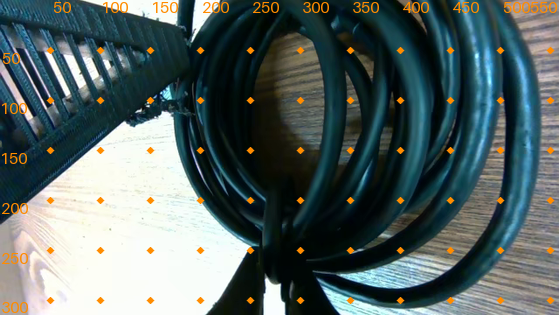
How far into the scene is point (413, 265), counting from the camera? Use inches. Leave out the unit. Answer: 3.8
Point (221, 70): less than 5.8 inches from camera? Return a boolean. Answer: true
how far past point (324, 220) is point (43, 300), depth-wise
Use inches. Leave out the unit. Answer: 15.4
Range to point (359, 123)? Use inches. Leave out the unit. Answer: 3.9
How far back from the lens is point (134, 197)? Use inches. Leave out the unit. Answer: 8.6
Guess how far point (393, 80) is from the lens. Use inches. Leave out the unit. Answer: 3.1
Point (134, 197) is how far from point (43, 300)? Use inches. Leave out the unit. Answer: 17.7
